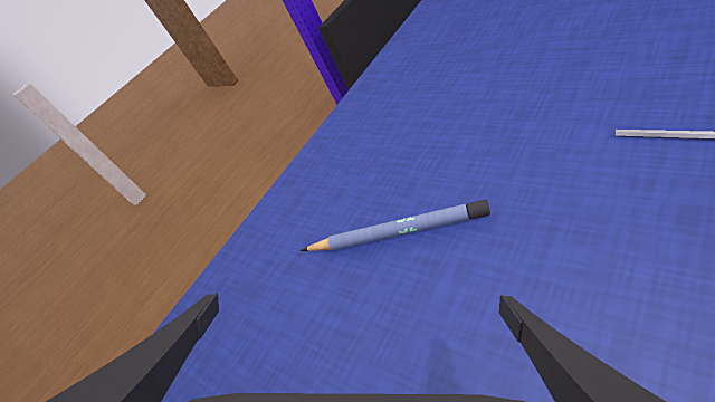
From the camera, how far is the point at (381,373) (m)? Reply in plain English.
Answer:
Relative to the camera, the point at (381,373) sits at a depth of 0.213 m.
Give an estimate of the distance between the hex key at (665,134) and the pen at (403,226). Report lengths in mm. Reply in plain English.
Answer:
Taking depth into account, the hex key at (665,134) and the pen at (403,226) are 149 mm apart.
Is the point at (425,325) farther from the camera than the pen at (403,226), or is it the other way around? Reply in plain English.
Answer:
Looking at the point at (425,325) and the pen at (403,226), the one further back is the pen at (403,226).
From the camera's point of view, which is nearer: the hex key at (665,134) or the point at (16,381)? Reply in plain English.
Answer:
From the camera's viewpoint, the closer of the hex key at (665,134) and the point at (16,381) is the hex key at (665,134).
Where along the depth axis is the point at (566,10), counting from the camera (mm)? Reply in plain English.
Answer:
The point at (566,10) lies at roughly 362 mm from the camera.
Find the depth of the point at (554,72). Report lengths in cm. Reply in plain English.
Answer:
The estimated depth of the point at (554,72) from the camera is 31.5 cm.
